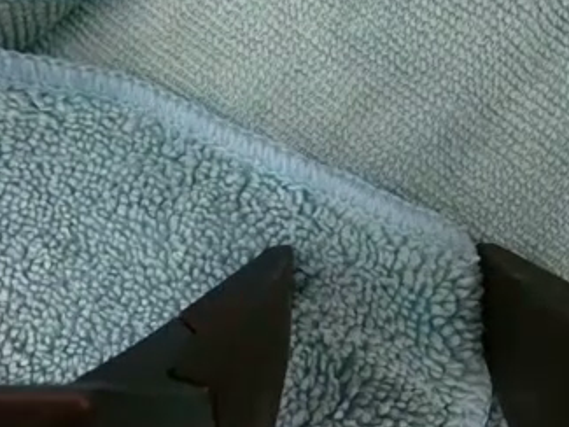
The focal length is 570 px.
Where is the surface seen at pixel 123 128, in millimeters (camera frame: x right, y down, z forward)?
(-30, -16, 109)

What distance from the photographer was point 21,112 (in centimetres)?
10.8

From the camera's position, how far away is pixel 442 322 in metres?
0.098

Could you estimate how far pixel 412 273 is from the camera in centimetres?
9.9

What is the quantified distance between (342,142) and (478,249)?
32 millimetres

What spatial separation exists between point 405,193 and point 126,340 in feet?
0.194

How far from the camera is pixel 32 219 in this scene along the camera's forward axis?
11.1 cm

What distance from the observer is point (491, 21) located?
0.103 metres

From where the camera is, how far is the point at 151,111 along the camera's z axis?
0.109 meters

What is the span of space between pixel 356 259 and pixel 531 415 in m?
0.037

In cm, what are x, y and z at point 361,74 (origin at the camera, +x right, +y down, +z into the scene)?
(1.5, -2.6, 10.5)

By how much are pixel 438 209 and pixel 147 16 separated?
0.067 meters

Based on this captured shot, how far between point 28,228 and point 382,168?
68 millimetres

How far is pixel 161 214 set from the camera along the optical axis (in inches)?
4.28

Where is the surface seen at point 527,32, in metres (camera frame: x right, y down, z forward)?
(0.046, -0.034, 0.102)

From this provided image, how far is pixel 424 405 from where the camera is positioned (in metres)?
0.099

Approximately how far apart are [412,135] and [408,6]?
0.025 m

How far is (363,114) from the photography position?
0.347ft
